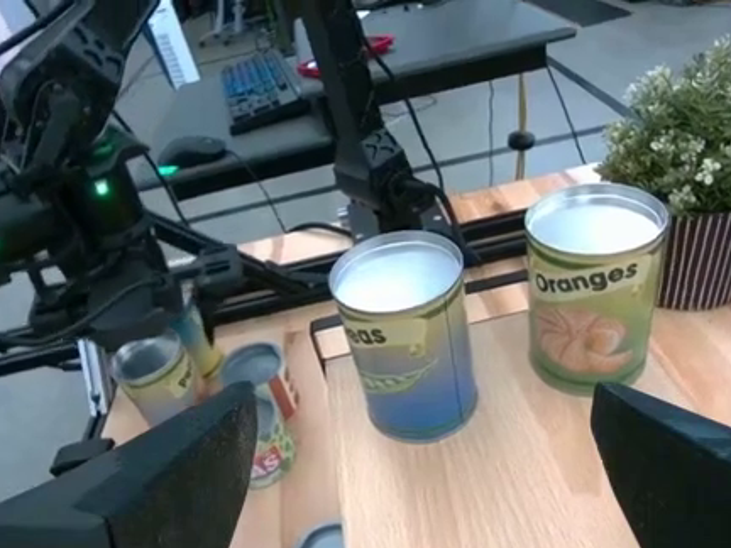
how much left or right till im lined up with the olive-labelled can @ 598,222
Answer in mm.
99 mm right, roughly.
fingertips to the olive-labelled can @ 598,222, forward component along the tool axis only (mm)?
About 178 mm.
